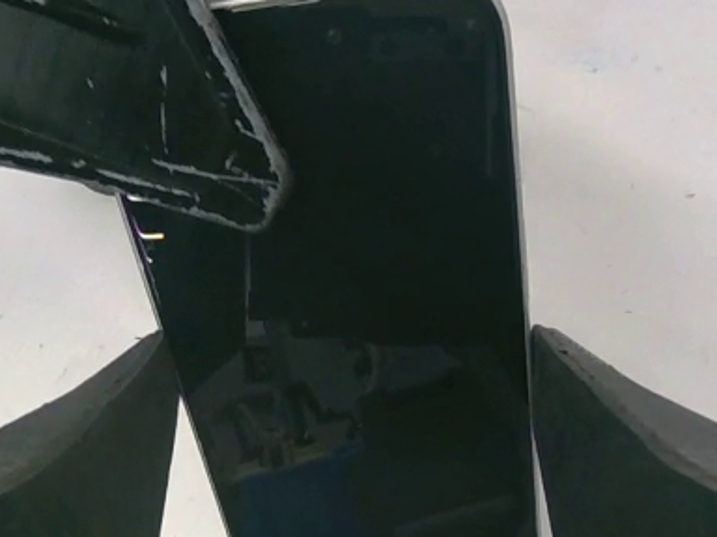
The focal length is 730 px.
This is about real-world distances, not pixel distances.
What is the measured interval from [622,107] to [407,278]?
23.0cm

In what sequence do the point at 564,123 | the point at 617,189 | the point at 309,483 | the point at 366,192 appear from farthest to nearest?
the point at 564,123, the point at 617,189, the point at 309,483, the point at 366,192

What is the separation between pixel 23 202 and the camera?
40.8 centimetres

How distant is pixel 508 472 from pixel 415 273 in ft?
0.156

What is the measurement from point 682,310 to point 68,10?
24.9 cm

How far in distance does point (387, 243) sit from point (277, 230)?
0.020m

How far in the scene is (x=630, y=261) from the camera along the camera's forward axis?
294 mm

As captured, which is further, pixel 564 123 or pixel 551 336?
pixel 564 123

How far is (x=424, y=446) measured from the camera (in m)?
0.147

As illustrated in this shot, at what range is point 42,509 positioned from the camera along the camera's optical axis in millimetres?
83

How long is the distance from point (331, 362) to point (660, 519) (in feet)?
0.231

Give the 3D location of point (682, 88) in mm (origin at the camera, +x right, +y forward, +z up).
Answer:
(143, 319, 80)

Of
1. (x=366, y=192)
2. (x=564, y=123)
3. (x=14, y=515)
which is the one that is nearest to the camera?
(x=14, y=515)

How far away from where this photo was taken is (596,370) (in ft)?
0.383

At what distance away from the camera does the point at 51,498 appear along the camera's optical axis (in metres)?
0.085

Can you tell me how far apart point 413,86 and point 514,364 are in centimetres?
5.7

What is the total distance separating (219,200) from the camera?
120 mm

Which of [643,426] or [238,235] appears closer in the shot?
[643,426]

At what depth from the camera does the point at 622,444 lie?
0.095 meters

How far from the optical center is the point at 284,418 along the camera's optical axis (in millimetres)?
144

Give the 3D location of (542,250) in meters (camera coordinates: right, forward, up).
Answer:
(0.078, 0.307, 0.008)

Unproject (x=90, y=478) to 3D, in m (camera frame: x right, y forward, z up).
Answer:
(-0.036, 0.097, -0.028)

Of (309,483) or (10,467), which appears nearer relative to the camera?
(10,467)
